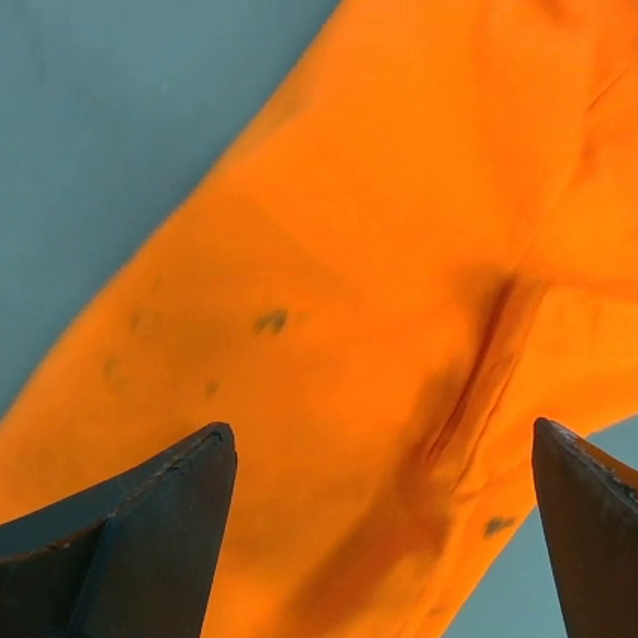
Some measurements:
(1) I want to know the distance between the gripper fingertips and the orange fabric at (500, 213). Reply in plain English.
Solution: From the fingertips, the distance to the orange fabric at (500, 213) comes to 9.0 centimetres.
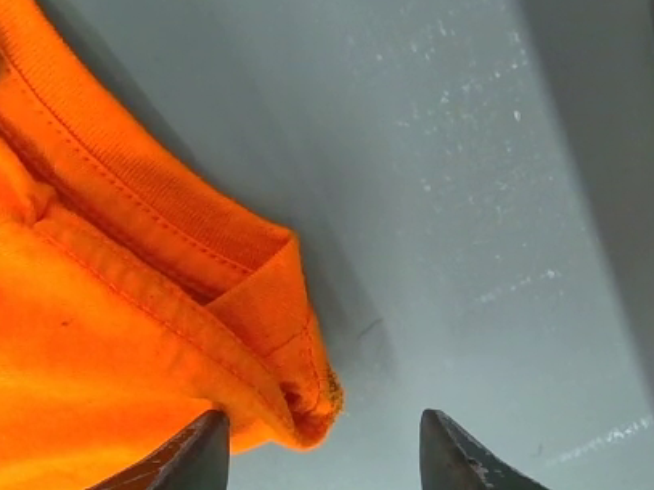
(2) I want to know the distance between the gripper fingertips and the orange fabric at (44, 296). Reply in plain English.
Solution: From the fingertips, the distance to the orange fabric at (44, 296) comes to 6.8 centimetres.
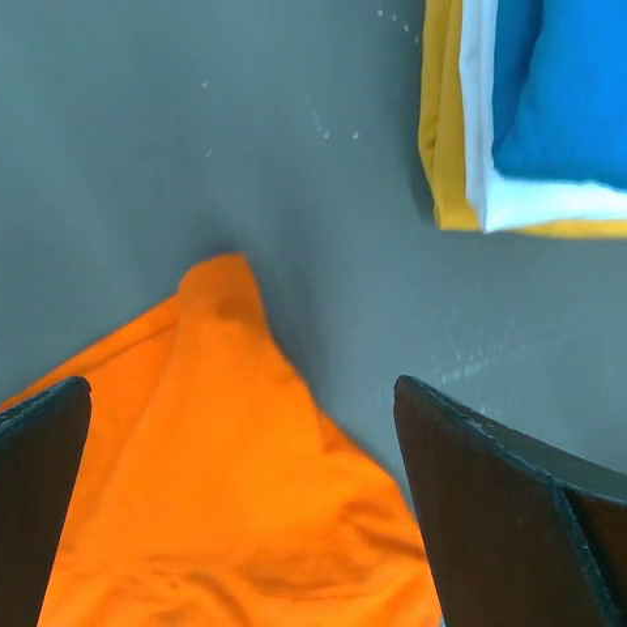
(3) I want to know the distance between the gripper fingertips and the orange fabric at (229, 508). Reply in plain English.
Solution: From the fingertips, the distance to the orange fabric at (229, 508) comes to 11.1 centimetres.
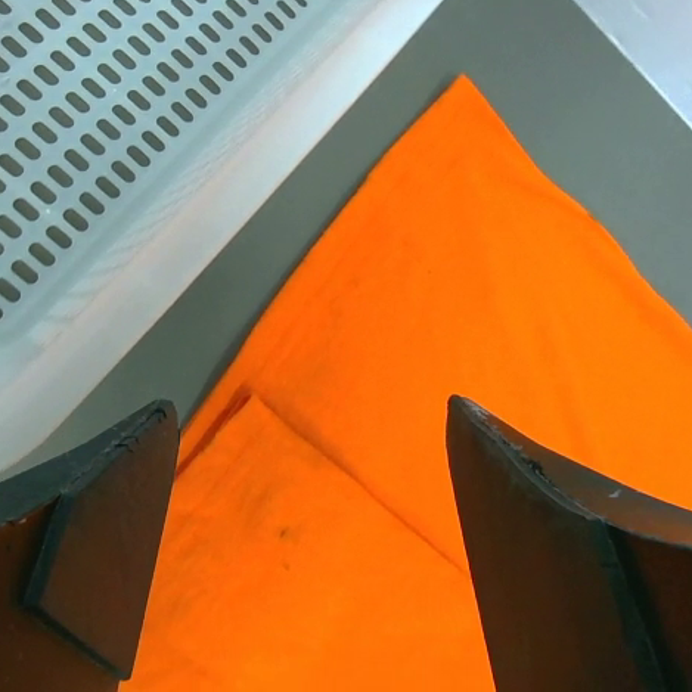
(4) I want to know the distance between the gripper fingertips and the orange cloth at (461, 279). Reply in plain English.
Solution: From the fingertips, the distance to the orange cloth at (461, 279) comes to 17.4 centimetres.
